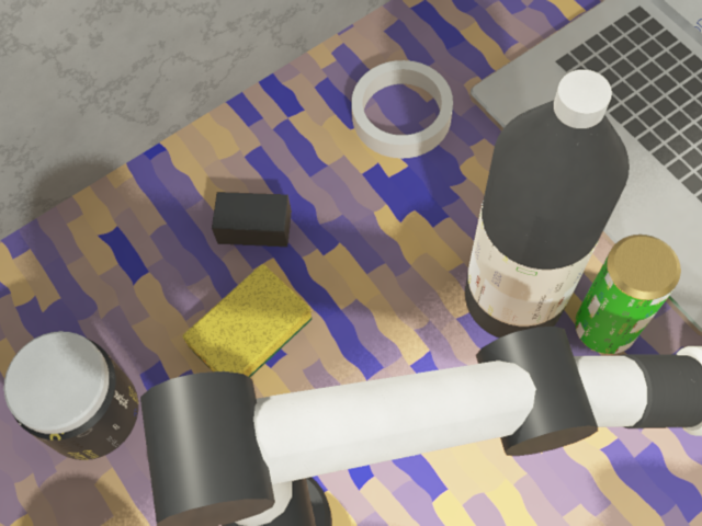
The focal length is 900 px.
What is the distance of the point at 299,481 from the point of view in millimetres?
605

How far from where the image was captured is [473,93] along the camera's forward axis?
0.884 meters

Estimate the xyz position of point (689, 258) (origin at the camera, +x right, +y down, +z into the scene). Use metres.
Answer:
(0.298, -0.004, 0.804)

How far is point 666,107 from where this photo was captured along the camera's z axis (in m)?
0.867

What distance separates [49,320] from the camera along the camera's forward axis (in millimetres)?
813

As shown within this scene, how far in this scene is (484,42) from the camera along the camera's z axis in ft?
3.026

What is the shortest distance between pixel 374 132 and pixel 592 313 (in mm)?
268

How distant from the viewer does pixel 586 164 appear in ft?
1.815

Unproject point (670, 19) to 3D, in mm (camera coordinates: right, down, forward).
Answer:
(319, -243, 911)

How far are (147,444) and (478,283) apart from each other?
13.69 inches

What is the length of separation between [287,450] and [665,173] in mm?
517

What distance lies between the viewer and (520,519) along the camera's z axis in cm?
72.8

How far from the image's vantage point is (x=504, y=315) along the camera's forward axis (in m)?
0.742

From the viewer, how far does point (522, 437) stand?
566mm

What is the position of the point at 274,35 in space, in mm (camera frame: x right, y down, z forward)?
(-74, -220, 871)

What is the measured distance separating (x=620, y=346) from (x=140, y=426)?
1.349 ft
